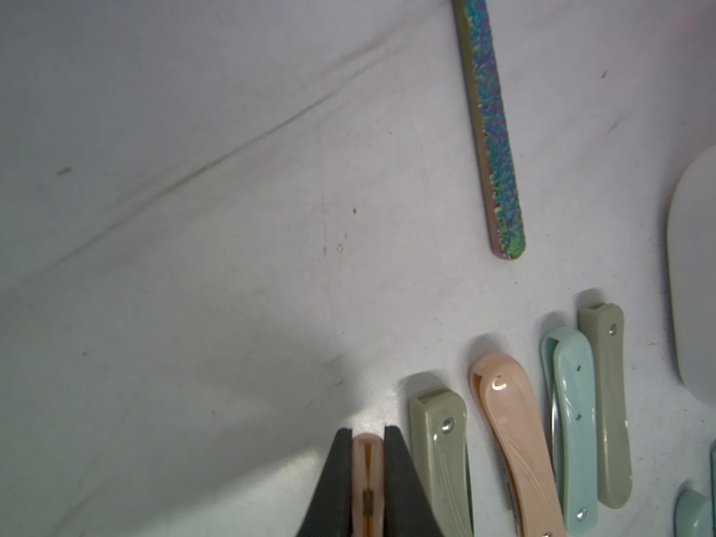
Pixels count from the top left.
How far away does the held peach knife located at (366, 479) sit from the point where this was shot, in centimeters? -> 7.1
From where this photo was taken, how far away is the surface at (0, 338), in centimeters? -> 7.0
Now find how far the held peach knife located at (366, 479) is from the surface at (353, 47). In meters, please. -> 0.113
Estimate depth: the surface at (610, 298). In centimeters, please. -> 15.1
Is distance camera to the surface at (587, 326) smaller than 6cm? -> No
